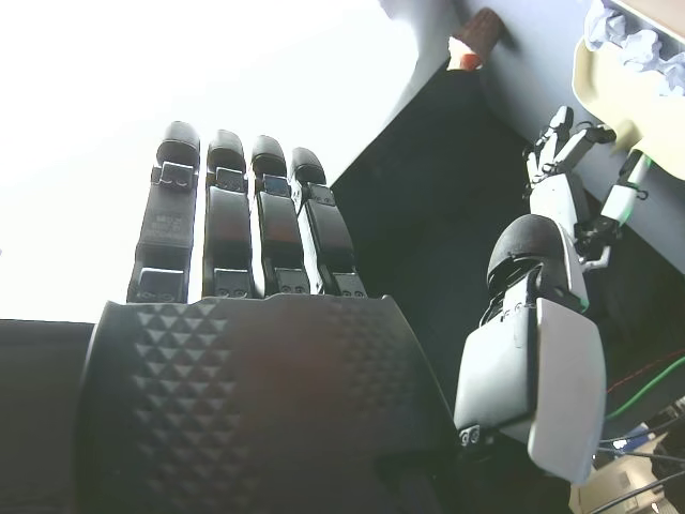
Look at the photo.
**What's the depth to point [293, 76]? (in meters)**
around 0.487 m

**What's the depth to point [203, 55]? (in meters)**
around 0.417 m

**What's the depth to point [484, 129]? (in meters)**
around 0.753 m

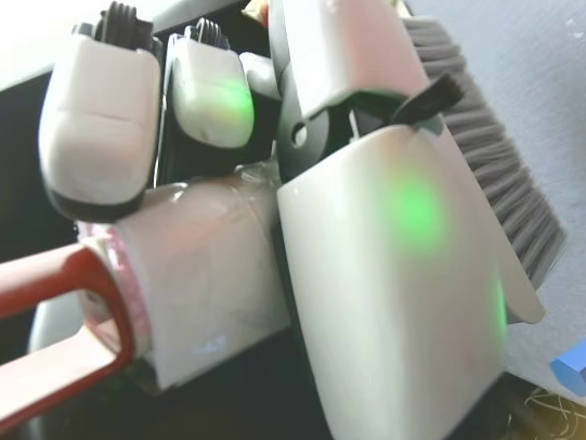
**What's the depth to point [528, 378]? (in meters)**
around 0.361 m

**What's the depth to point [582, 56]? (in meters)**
around 0.175 m

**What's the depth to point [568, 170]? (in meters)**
around 0.210 m

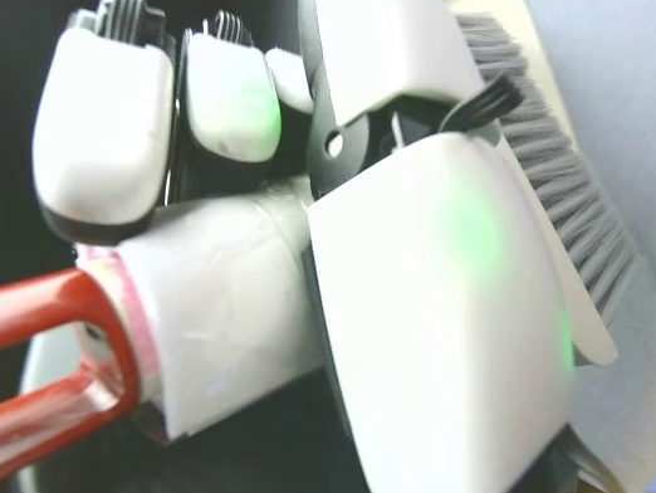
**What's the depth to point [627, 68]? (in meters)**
around 0.168 m

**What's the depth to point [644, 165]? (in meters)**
around 0.179 m

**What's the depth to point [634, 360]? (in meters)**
around 0.231 m

